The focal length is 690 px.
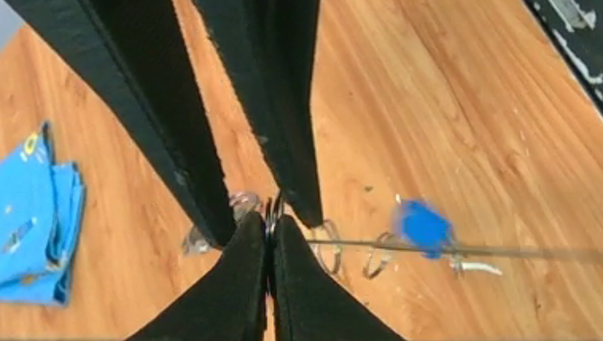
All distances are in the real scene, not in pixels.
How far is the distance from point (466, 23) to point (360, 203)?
14.3cm

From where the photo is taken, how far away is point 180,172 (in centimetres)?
13.8

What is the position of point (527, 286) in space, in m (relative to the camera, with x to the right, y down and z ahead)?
(0.132, 0.067, 0.413)

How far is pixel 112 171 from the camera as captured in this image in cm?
68.2

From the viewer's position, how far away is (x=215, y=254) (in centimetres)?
57.8

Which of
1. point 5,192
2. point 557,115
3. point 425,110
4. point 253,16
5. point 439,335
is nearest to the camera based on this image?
point 253,16

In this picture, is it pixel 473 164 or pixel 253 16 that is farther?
pixel 473 164

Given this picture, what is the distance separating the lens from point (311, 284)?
105mm

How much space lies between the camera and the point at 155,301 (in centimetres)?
61.3

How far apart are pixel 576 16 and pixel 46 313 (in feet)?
1.90

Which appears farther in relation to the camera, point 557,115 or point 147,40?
point 557,115

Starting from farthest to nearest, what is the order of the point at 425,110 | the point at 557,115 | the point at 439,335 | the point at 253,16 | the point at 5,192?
1. the point at 5,192
2. the point at 425,110
3. the point at 439,335
4. the point at 557,115
5. the point at 253,16

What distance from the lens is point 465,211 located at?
17.44 inches

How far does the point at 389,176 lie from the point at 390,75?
7.2cm

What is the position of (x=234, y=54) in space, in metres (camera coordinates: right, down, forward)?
(-0.013, -0.021, 0.127)

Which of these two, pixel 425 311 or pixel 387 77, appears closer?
pixel 425 311

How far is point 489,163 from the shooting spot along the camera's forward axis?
0.44 meters

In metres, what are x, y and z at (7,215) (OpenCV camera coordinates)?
(-0.333, 0.051, 0.764)

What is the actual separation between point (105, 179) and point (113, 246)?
0.231ft

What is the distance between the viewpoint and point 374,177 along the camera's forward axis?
48.9 centimetres

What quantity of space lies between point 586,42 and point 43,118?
1.957ft

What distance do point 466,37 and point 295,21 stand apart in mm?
328

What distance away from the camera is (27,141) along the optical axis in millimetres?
774
